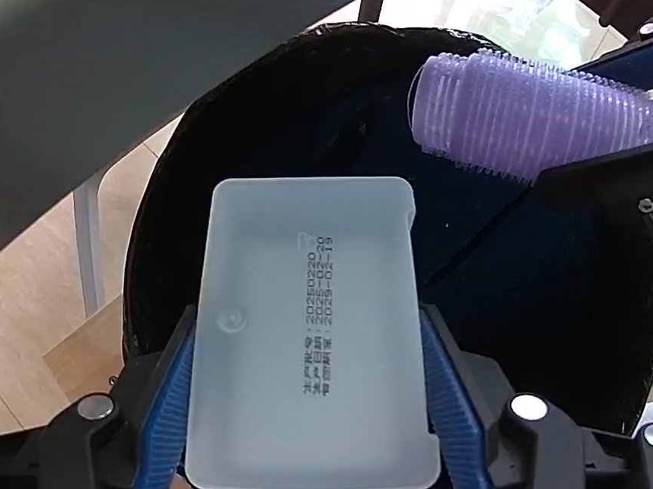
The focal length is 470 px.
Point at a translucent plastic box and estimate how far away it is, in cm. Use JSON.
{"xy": [305, 342], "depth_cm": 9.6}
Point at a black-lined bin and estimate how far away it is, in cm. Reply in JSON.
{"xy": [603, 373], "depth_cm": 16.1}
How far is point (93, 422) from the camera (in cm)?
6.7
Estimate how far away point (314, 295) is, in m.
0.102
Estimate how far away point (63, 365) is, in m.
0.387
